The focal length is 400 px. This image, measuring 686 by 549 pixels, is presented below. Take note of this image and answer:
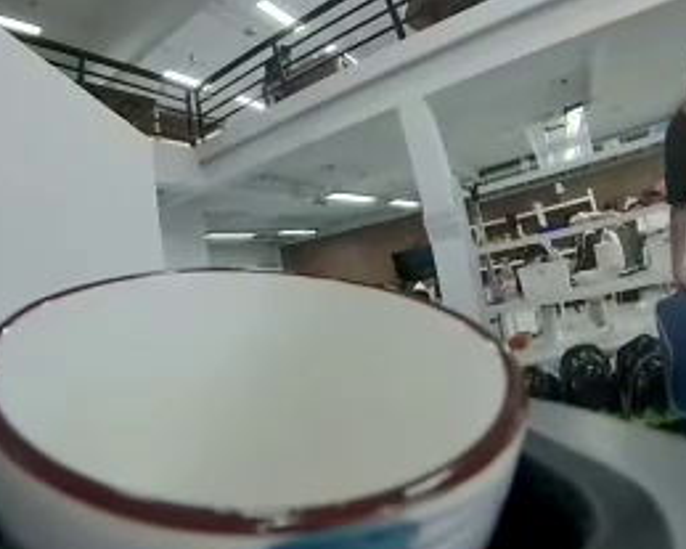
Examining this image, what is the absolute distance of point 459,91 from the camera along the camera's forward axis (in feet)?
9.877

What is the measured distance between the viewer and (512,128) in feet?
15.847

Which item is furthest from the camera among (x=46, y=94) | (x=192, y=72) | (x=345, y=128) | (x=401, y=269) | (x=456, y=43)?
(x=401, y=269)

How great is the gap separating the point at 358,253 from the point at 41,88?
25.196 feet

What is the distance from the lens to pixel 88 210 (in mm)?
1423

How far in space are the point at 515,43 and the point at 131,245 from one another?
2797 millimetres

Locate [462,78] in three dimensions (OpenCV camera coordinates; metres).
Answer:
(0.931, -1.396, 2.746)

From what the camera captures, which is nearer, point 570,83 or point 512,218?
point 512,218

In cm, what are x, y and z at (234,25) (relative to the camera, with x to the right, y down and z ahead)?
(-167.9, -413.8, 562.7)

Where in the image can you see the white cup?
(250, 457)

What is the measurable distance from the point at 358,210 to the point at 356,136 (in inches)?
160.52

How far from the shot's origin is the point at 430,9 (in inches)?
121.49

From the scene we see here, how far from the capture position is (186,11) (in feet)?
14.020

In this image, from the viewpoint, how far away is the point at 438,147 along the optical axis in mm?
2928

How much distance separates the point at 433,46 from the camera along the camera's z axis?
106.82 inches

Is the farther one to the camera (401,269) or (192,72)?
(401,269)

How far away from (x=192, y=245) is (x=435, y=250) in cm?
382.2

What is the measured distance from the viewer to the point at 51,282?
122.2cm
